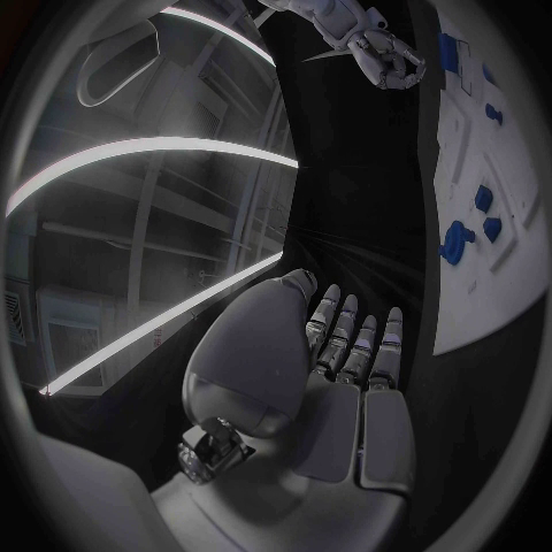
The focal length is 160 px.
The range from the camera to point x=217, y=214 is 2.18 m.
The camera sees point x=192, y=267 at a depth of 2.18 m.
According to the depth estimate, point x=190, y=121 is 1.51 m from the camera.
